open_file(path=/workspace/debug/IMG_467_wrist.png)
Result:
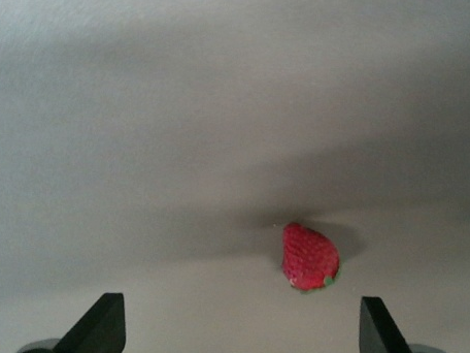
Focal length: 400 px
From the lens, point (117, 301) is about 15 cm away.
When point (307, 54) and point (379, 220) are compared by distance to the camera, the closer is point (307, 54).
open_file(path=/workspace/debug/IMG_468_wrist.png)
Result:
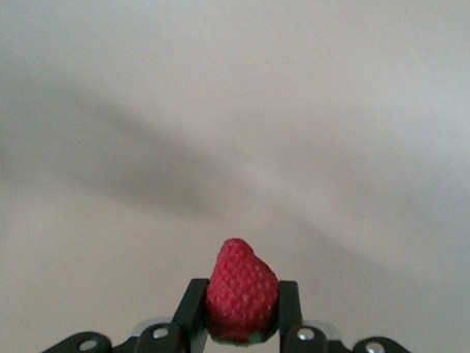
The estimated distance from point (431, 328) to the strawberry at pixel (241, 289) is 18 cm.
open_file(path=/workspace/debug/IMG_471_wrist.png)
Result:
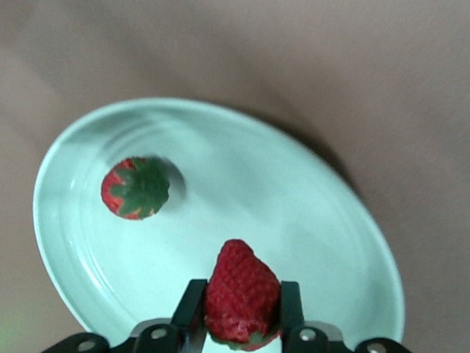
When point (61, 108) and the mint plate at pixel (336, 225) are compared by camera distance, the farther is point (61, 108).
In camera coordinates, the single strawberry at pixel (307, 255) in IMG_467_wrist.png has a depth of 21 cm.
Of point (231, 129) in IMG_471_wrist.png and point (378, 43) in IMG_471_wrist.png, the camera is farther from point (231, 129) in IMG_471_wrist.png.
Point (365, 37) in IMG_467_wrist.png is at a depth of 17 cm.
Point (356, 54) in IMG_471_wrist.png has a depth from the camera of 15 cm.
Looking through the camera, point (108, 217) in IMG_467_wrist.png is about 22 cm away.
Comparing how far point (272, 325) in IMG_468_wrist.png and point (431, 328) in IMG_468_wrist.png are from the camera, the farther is point (431, 328) in IMG_468_wrist.png.
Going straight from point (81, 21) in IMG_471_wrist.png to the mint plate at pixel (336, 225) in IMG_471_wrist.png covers 15 cm.
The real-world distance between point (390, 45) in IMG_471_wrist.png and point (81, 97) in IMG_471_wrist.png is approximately 15 cm.
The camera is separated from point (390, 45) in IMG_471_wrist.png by 15 cm.
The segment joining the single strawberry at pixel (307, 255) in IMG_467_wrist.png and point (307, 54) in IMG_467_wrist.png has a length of 10 cm.
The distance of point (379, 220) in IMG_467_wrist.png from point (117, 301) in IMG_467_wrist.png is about 14 cm.
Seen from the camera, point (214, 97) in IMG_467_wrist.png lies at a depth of 19 cm.
